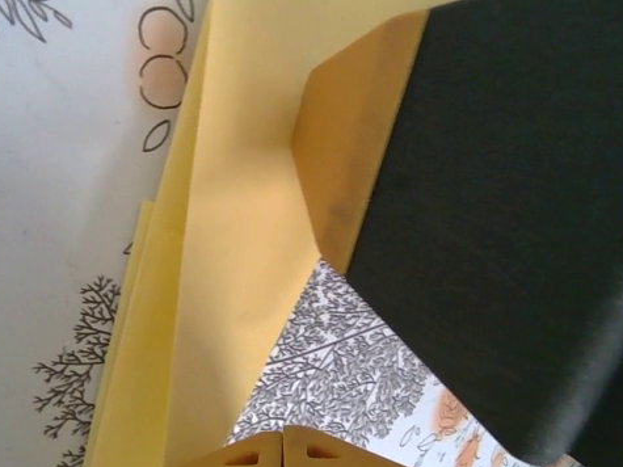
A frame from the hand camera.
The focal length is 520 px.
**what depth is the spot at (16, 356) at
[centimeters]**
7.8 centimeters

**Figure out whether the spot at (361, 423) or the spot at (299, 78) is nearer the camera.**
the spot at (299, 78)

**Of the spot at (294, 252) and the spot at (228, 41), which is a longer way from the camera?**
the spot at (294, 252)

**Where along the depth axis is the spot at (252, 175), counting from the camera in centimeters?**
10.3 centimeters

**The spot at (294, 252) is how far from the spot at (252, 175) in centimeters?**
2.2 centimeters

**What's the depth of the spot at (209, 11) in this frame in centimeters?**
9.2 centimeters

